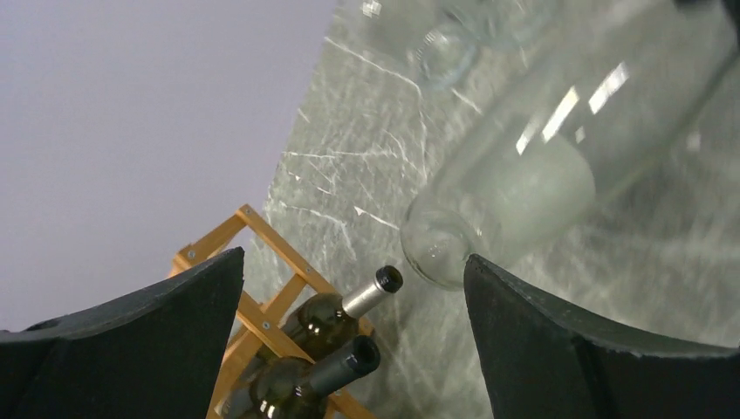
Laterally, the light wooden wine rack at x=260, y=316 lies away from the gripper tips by 0.107 meters to the left.
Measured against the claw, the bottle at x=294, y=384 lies left.
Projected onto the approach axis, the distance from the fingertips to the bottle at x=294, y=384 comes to 0.007 meters.
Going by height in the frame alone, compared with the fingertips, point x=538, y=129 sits higher.
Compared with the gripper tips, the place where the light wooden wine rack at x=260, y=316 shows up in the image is lower.
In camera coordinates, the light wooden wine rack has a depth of 0.389 meters.
